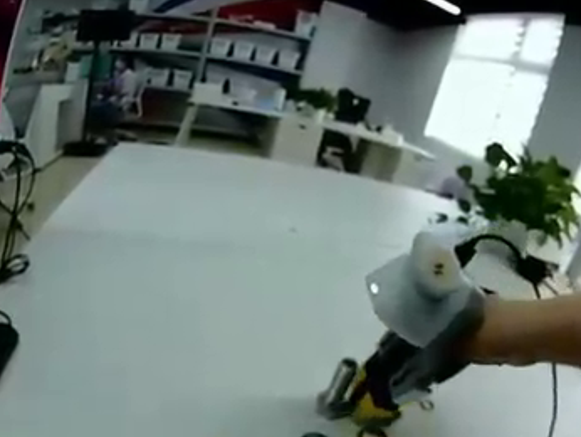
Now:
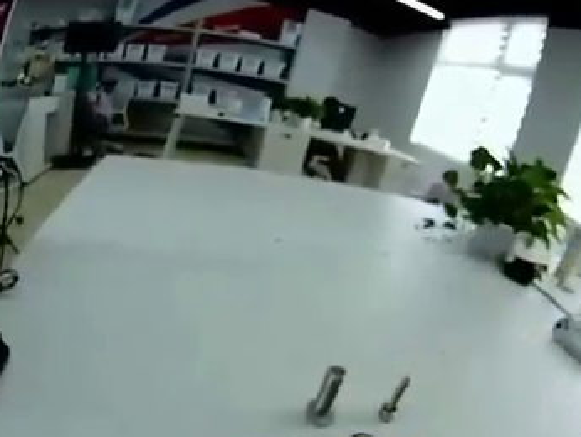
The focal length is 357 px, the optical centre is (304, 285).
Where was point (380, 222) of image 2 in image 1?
[393, 216]
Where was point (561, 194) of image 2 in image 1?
[575, 192]
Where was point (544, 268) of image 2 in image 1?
[556, 266]
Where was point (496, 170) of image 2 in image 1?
[510, 166]
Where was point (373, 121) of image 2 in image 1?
[387, 114]
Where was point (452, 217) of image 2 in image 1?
[465, 212]
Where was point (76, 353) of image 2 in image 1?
[85, 341]
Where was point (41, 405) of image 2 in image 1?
[49, 392]
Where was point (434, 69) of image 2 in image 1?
[449, 63]
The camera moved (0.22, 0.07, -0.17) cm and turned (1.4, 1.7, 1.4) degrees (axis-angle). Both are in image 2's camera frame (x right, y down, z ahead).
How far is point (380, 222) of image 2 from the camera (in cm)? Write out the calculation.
Same point in image 1: (393, 216)
Lens distortion: small
With the camera's turn undone = (393, 216) rotated by (-1.4, -1.7, -1.4) degrees = (380, 223)
Shift in y = 223 − 222 = 1 px, too small to triangulate
Depth by eye ≈ 101.2 cm
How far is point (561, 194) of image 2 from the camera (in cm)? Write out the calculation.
Same point in image 1: (575, 192)
Lens distortion: too large to triangulate
Depth by eye ≈ 82.5 cm
